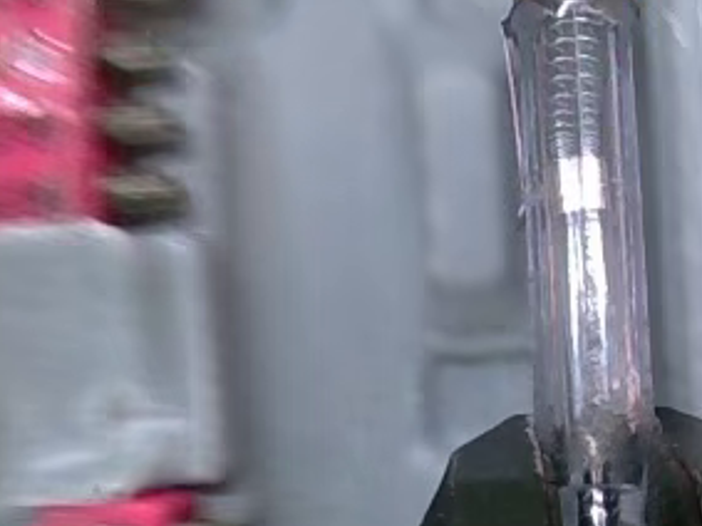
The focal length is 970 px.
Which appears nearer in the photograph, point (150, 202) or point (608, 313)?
point (608, 313)

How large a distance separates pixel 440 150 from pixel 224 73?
0.03m

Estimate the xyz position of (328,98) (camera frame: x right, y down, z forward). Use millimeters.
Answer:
(-2, -19, 118)

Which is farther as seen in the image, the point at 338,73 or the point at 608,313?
the point at 338,73

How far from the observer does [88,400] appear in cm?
11.4

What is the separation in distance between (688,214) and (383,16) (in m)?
0.04

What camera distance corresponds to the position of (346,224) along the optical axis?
4.60 inches

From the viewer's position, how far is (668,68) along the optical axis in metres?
0.10

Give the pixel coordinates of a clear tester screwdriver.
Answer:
(574, 142)

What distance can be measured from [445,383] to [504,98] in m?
0.03

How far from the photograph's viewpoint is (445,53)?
0.378 ft

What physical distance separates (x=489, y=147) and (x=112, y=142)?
0.04 meters

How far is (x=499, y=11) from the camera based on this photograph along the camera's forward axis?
114mm

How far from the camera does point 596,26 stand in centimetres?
10.0

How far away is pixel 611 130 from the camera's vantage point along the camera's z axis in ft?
0.32

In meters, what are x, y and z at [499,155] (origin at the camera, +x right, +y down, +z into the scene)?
(0.017, -0.012, 0.112)

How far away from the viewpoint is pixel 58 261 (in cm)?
11.4
